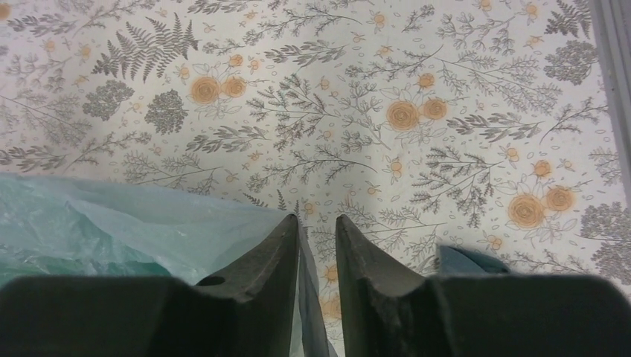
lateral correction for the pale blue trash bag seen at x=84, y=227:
Left
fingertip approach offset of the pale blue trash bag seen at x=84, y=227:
5.1 centimetres
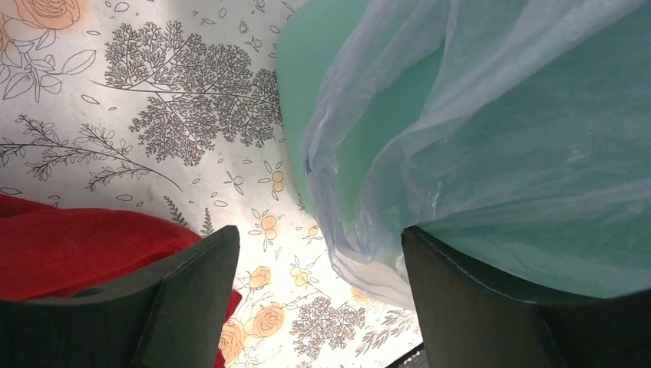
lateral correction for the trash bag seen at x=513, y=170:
Right
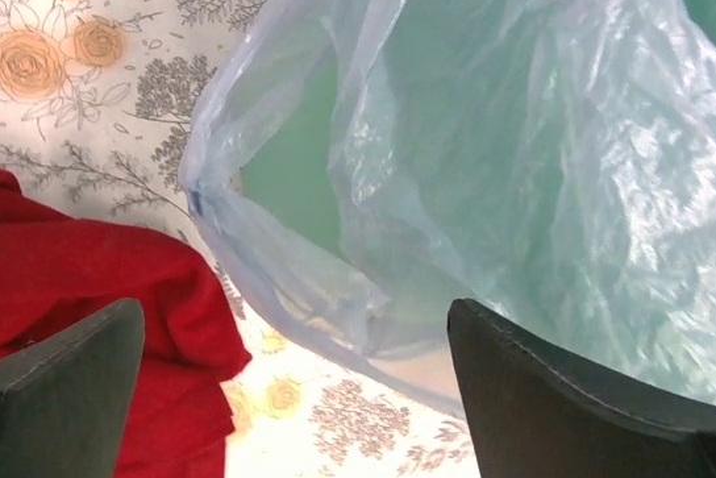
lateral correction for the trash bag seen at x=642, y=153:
Right
